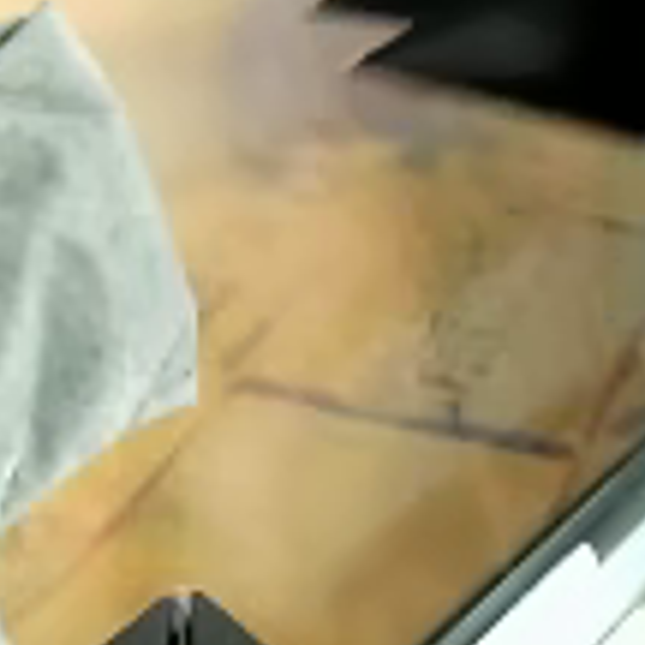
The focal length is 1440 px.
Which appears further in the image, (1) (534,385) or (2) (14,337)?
(1) (534,385)

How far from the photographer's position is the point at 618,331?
876 mm

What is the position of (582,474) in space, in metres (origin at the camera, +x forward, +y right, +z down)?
(0.833, 0.148, 0.087)

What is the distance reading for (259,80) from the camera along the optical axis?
0.64 m

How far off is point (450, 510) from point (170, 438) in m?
0.20

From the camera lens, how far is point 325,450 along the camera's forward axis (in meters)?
0.66

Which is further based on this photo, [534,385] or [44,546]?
[534,385]

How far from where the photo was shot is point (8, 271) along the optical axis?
0.51 m

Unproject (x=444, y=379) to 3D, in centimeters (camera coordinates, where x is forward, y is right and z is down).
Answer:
(73.7, 6.2, 2.9)

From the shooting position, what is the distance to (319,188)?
67.0 cm

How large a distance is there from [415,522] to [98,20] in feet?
0.96

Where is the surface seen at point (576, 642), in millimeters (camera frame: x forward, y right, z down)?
(791, 138, 175)

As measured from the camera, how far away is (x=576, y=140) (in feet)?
2.79

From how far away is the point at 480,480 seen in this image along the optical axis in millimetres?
756

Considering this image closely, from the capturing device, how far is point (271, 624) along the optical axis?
62.6cm

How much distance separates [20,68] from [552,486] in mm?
414

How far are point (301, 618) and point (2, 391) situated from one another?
20.4cm

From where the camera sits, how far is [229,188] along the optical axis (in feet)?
2.04

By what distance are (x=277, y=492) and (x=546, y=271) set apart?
254 mm

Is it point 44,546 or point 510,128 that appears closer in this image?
point 44,546

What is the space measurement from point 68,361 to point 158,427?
0.07 metres
